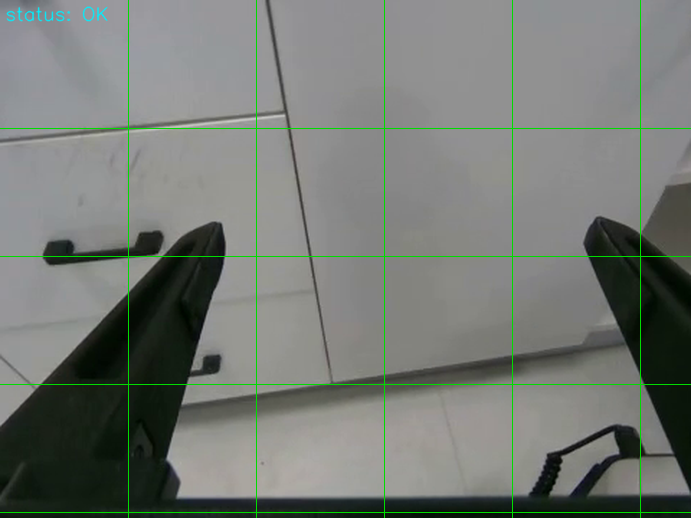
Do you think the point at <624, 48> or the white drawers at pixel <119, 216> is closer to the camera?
the point at <624, 48>
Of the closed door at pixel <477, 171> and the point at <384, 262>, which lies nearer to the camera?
the closed door at pixel <477, 171>
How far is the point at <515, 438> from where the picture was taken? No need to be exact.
71cm
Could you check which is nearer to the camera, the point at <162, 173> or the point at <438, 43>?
the point at <438, 43>
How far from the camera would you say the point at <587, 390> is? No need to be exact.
75cm
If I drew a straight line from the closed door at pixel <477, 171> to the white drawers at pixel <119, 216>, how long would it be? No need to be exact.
33cm
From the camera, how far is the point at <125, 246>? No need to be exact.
47cm
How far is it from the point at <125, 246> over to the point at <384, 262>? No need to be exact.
26cm
